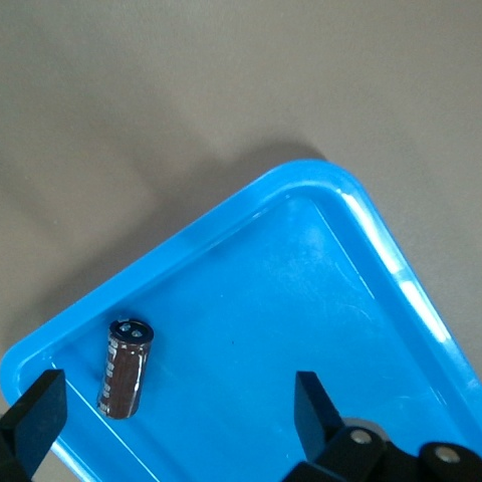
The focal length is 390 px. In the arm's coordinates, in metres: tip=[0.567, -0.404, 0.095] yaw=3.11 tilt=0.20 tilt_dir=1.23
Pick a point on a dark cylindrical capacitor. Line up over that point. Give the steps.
Dark cylindrical capacitor: pixel (129, 335)
Where the gripper would land: (198, 298)
Offset right in the image ≈ -0.043 m
Offset up in the image ≈ -0.018 m
Image right, in the arm's axes = (cos(yaw), sin(yaw)) = (cos(3.11), sin(3.11)) = (-1.000, 0.032)
Image up, in the arm's axes = (-sin(yaw), cos(yaw)) = (-0.032, -1.000)
Move = offset right × image right + offset up × image up = -0.043 × (-1.000, 0.032) + (-0.018) × (-0.032, -1.000) = (0.044, 0.017) m
Target = tip + move = (0.567, -0.404) + (0.044, 0.017) = (0.611, -0.387) m
Length of the move = √(0.044² + 0.017²) = 0.047 m
Lined up already (within 0.02 m)? 0.047 ≥ 0.02, so no
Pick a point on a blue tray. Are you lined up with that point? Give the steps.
Blue tray: pixel (289, 280)
Where the gripper would land: (198, 298)
Offset right in the image ≈ 0.059 m
Offset up in the image ≈ 0.013 m
Image right, in the arm's axes = (cos(yaw), sin(yaw)) = (cos(3.11), sin(3.11)) = (-1.000, 0.032)
Image up, in the arm's axes = (-sin(yaw), cos(yaw)) = (-0.032, -1.000)
Move = offset right × image right + offset up × image up = 0.059 × (-1.000, 0.032) + 0.013 × (-0.032, -1.000) = (-0.059, -0.011) m
Target = tip + move = (0.567, -0.404) + (-0.059, -0.011) = (0.508, -0.415) m
Length of the move = √((-0.059)² + (-0.011)²) = 0.060 m
Lined up (within 0.02 m)? 0.060 ≥ 0.02, so no
